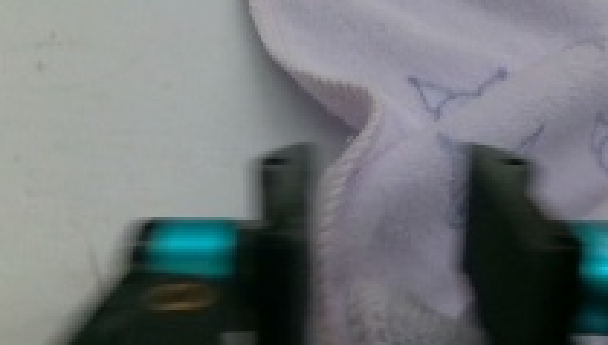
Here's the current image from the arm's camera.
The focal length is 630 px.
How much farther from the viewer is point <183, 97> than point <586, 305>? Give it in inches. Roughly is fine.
3 inches
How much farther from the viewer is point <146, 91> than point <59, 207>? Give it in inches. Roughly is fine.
1 inch
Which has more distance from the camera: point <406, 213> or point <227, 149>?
Point <227, 149>
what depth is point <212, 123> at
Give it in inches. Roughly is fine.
6 inches
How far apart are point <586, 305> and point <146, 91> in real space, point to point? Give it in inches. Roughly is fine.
5 inches
